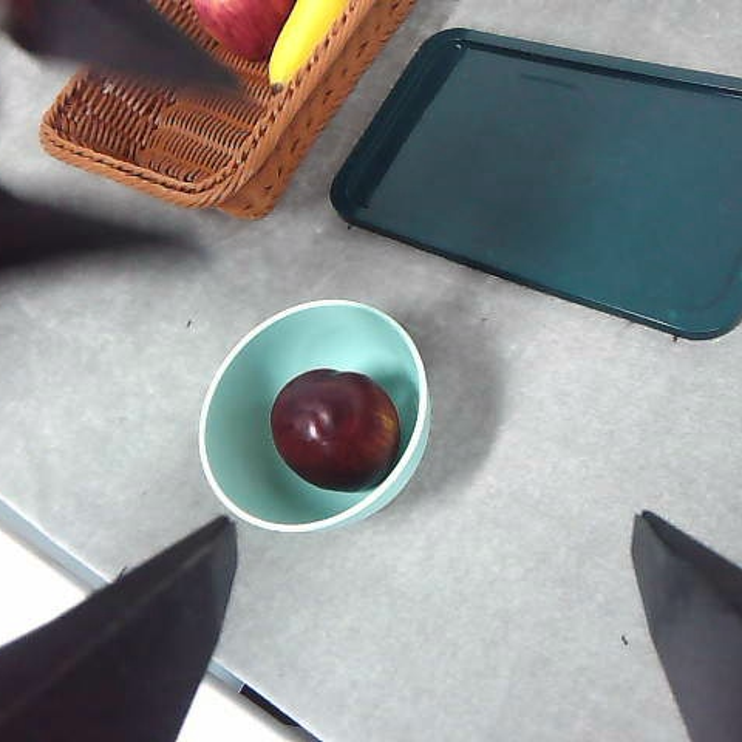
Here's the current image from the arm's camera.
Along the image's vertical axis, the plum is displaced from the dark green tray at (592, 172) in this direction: down.
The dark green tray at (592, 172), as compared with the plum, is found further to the right in the image.
